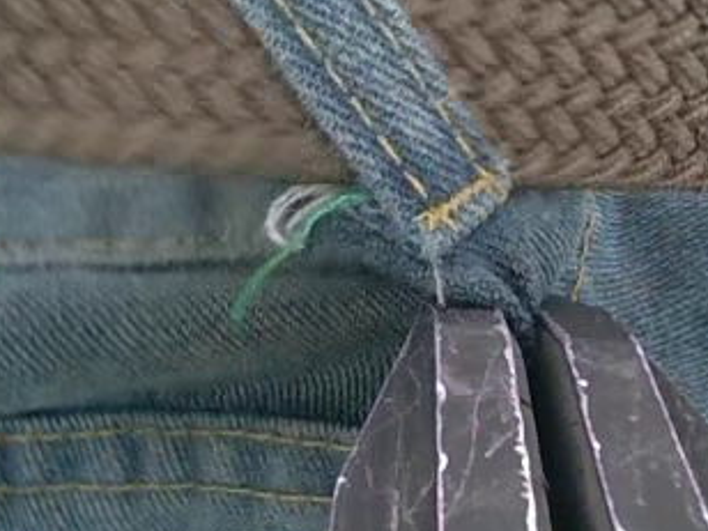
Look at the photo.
- the spot at [49, 251] depth: 4.6 inches
- the spot at [653, 419] depth (from camera): 2.7 inches
- the spot at [412, 263] camera distance: 3.7 inches
